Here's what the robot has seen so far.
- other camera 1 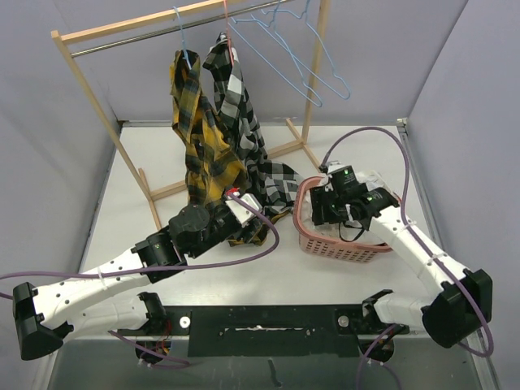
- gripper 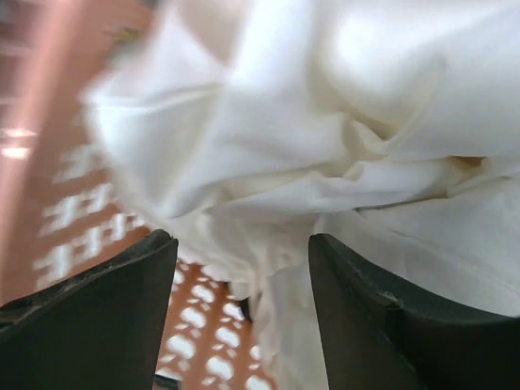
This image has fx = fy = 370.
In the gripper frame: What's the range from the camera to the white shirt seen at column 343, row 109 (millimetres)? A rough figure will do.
The depth is 114 mm.

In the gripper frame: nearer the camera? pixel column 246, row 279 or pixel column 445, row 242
Going with pixel column 445, row 242.

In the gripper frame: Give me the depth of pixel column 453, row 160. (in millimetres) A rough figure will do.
Roughly 122 mm.

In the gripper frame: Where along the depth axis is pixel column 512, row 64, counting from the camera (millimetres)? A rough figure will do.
Around 86 mm.

